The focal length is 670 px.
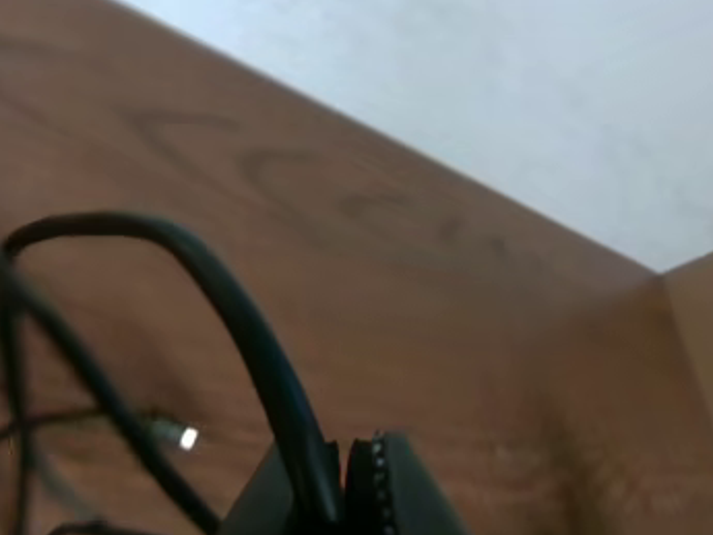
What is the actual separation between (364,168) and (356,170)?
1.5cm

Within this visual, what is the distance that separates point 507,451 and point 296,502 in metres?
0.561

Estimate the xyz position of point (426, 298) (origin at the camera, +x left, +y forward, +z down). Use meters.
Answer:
(-0.063, 0.609, 0.027)

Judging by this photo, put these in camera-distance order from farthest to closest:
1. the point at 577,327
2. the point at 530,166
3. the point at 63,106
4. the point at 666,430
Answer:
the point at 666,430 > the point at 577,327 > the point at 530,166 > the point at 63,106

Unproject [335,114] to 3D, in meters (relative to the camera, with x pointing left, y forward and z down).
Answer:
(0.020, 0.626, -0.144)

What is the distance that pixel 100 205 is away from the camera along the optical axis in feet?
1.340

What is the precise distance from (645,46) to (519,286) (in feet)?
0.897

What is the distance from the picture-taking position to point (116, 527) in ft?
1.124

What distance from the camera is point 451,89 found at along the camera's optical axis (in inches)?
24.41

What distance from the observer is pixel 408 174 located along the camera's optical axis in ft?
2.208

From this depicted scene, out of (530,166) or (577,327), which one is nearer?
(530,166)

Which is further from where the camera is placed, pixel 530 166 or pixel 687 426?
pixel 687 426

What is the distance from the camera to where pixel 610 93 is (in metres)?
0.658

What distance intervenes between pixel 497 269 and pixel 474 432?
0.672ft

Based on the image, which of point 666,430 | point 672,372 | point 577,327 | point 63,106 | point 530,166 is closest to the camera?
point 63,106

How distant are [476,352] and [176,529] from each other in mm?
343

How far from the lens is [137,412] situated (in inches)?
14.74

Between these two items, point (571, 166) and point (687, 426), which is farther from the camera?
point (687, 426)

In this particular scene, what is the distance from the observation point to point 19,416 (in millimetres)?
330

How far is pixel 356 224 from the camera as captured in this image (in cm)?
58.1

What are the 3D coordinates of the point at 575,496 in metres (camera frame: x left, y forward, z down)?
(-0.207, 0.648, 0.216)

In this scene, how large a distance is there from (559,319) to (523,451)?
20.5cm

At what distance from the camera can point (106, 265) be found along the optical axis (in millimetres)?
396
